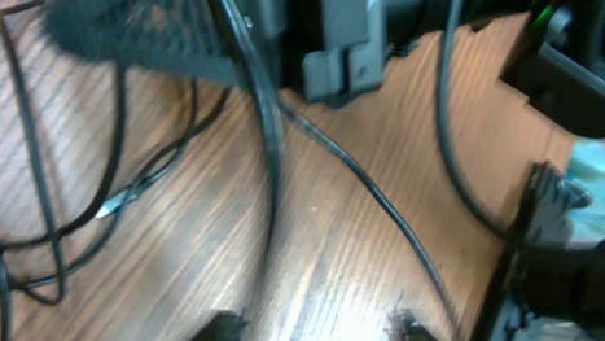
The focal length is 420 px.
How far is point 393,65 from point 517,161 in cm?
20.4

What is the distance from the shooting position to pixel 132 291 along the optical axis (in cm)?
29.7

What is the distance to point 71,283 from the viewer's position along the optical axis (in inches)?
11.09

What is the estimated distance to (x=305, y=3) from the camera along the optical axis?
139mm

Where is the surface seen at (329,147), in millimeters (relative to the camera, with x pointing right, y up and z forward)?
(25, 21, 383)

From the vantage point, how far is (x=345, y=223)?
0.380 meters

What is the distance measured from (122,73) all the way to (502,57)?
0.426m

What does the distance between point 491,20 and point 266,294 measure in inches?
10.01

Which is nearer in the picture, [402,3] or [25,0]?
[402,3]

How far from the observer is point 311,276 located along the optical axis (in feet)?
1.176

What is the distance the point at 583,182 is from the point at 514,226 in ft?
2.623

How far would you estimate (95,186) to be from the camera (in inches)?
11.65

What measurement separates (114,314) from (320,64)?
24.3 centimetres

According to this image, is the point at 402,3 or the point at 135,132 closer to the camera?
the point at 402,3

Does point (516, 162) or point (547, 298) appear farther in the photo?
point (516, 162)

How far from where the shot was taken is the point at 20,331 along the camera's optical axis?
26.6cm

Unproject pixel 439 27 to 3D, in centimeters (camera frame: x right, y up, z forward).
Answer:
(5.8, 6.0, 17.5)

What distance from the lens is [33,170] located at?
28.1cm

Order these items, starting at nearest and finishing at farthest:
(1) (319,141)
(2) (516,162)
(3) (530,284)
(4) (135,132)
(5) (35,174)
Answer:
(5) (35,174) < (4) (135,132) < (1) (319,141) < (3) (530,284) < (2) (516,162)

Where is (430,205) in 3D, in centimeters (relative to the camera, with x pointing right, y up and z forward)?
(13.2, -3.6, 42.7)

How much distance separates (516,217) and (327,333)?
0.902ft

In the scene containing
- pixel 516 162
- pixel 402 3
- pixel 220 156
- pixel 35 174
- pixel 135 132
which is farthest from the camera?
pixel 516 162

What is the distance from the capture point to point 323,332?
14.03 inches
